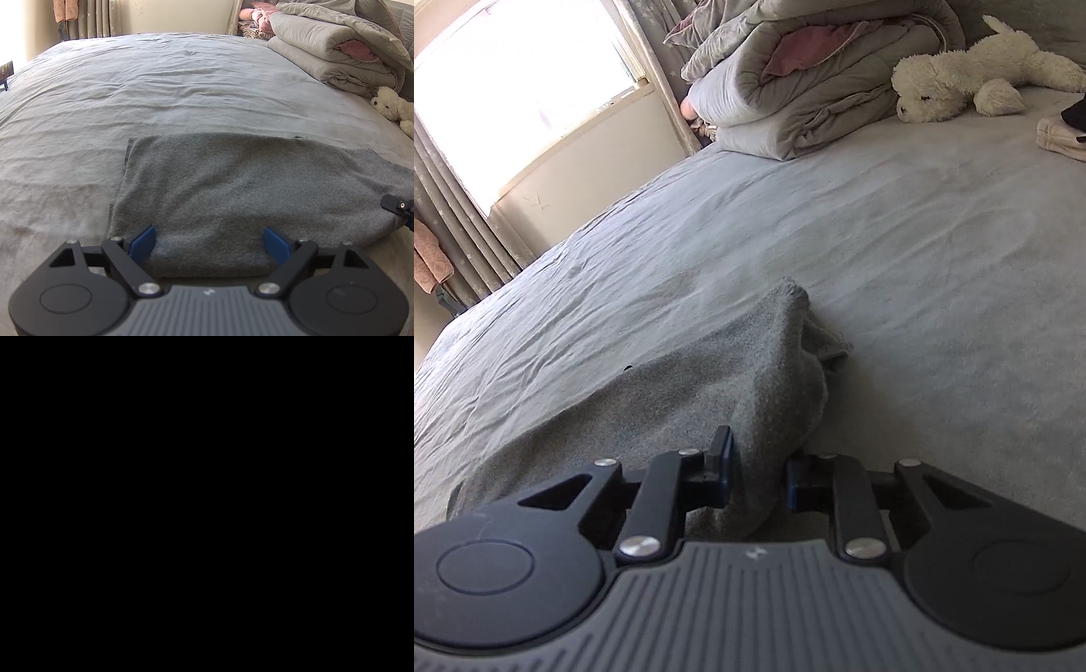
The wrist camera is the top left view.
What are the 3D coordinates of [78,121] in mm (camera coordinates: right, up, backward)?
(-210, 80, -282)

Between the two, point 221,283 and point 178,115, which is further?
point 178,115

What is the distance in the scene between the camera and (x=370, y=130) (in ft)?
1.231

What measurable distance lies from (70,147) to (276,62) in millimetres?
758

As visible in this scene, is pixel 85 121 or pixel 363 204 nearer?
pixel 363 204

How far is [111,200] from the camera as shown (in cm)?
18.1

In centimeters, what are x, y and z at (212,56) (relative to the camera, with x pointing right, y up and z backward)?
(1.8, 38.2, -62.9)

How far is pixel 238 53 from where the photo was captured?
709 mm

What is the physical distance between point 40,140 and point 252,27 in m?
1.946

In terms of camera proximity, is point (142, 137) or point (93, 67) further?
point (93, 67)

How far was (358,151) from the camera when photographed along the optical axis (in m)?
0.253

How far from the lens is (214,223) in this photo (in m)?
0.154

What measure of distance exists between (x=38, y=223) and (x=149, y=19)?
243.3cm

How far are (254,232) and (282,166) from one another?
9.9 centimetres

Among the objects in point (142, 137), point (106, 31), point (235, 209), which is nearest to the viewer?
point (235, 209)

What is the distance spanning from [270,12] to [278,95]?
1534 mm

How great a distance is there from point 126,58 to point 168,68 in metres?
0.222

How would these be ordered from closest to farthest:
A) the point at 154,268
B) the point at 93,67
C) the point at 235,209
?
the point at 154,268
the point at 235,209
the point at 93,67

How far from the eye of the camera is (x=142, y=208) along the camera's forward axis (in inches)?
6.45

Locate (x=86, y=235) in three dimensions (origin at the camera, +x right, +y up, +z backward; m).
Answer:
(-0.107, -0.058, -0.151)

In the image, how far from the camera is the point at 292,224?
0.157 metres

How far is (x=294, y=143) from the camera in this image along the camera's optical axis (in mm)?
248

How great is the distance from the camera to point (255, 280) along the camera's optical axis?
0.423ft
